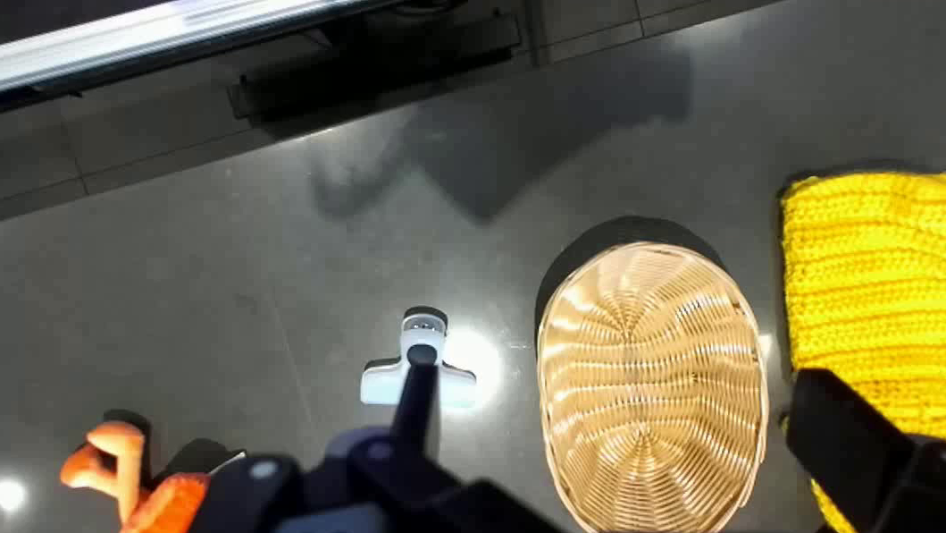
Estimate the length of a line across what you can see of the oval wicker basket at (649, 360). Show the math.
Physical span ≈ 15.8 cm
Opposite edges: (541, 393), (766, 384)
Span in pixels = √((766 - 541)² + (393 - 384)²) = 225 px
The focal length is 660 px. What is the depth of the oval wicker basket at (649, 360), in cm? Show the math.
Depth = focal length × physical span / span in pixels = 660 × 15.8 / 225 = 46.3 cm
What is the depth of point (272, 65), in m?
1.30
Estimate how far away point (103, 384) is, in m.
0.50
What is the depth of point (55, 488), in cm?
51.4
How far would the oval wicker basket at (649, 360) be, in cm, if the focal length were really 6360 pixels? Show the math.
Depth = focal length × physical span / span in pixels = 6360 × 15.8 / 225 = 446.6 cm
